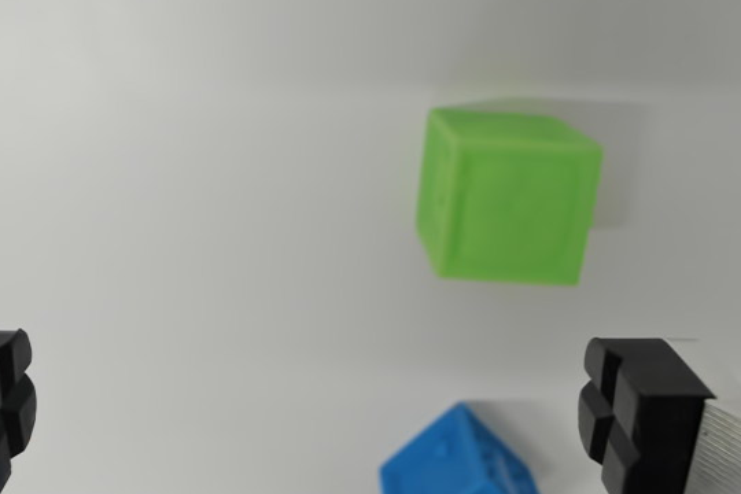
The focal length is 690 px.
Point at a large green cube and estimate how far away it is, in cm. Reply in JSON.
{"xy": [508, 180], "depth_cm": 25.9}
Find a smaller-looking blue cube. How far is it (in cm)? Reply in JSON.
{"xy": [456, 459], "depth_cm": 30.9}
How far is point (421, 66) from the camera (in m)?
0.296
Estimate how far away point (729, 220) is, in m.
0.314
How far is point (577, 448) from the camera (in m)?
0.341
